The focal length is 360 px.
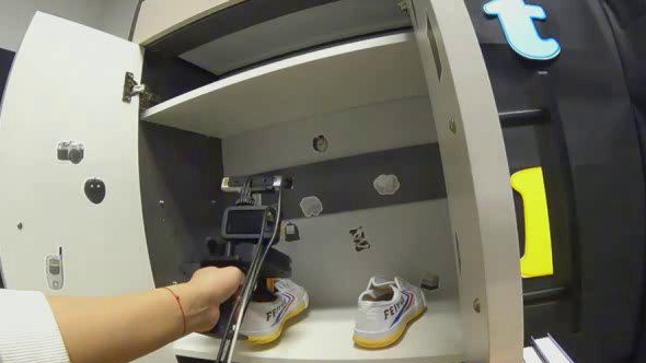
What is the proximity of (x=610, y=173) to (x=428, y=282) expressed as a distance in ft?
2.117

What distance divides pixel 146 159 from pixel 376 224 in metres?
0.457

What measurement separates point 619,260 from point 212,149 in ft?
3.673

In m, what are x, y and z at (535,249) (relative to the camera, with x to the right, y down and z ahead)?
(0.560, 0.196, 0.788)

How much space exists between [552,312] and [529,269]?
168mm

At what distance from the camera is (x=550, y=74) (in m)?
0.808

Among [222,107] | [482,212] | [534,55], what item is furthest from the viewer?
[534,55]

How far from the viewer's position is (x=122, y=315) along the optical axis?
0.799 feet

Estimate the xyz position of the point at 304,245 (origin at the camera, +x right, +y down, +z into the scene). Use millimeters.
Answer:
(-39, 151, 724)

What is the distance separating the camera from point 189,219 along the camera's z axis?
653 mm

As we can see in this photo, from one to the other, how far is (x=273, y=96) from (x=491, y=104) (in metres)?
0.512

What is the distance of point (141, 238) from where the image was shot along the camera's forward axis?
51.0 cm

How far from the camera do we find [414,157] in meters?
0.668

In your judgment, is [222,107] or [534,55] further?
[534,55]

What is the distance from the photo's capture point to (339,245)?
70.0cm

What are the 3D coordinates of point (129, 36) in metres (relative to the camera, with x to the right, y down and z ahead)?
(-0.391, -0.334, 0.569)

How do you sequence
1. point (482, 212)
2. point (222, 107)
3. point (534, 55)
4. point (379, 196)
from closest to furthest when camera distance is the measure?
1. point (482, 212)
2. point (222, 107)
3. point (379, 196)
4. point (534, 55)

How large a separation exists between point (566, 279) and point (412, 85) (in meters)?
0.714

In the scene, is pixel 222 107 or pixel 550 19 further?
pixel 550 19

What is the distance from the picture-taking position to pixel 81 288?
373 millimetres

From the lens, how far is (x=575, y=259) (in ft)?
2.440

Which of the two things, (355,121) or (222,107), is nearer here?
(222,107)

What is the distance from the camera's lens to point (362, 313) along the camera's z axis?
1.456 feet
